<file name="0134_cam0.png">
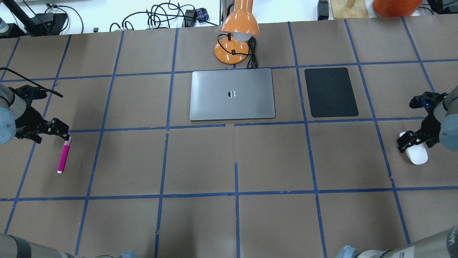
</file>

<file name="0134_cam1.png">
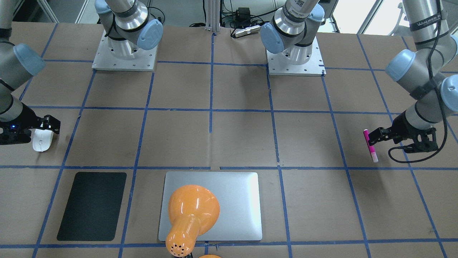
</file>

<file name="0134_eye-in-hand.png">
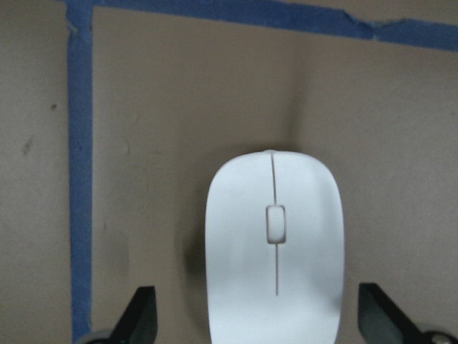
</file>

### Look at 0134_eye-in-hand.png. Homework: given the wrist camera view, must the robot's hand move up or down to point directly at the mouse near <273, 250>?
Up

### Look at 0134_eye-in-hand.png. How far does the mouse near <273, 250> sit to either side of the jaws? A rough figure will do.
Right 6 mm

